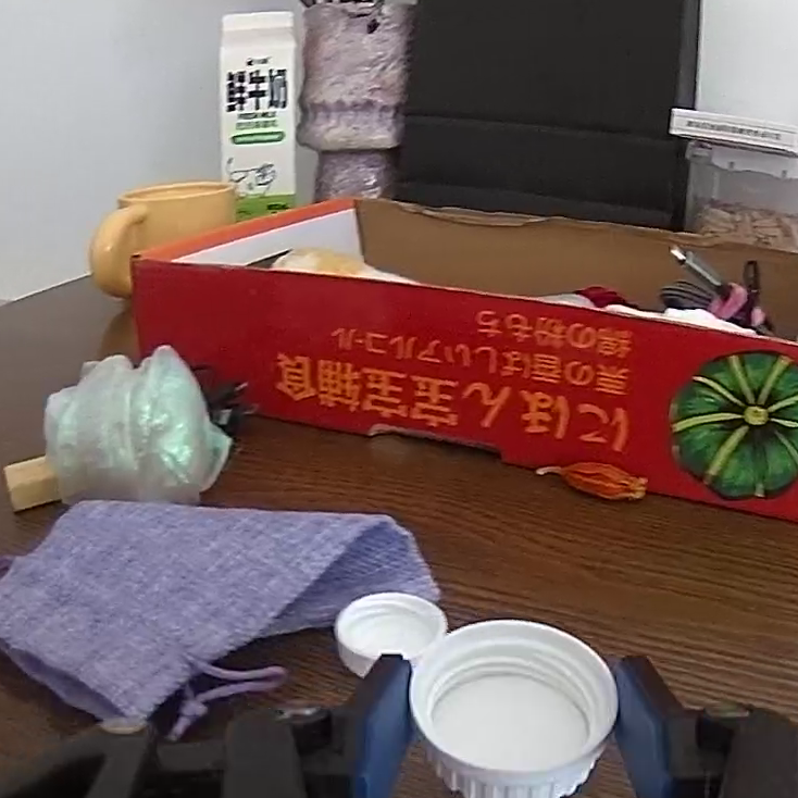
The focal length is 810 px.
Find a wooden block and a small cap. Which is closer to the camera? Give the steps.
Wooden block: pixel (32, 481), depth: about 27.1 cm
Small cap: pixel (388, 623), depth: about 21.9 cm
Comparison: 21.9 < 27.1
Closer: small cap
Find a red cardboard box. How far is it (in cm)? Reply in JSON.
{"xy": [744, 422], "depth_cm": 28.9}
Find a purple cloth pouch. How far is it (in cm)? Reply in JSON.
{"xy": [128, 603], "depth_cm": 19.7}
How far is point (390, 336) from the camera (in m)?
0.318
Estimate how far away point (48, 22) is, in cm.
89.7
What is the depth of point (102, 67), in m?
0.897
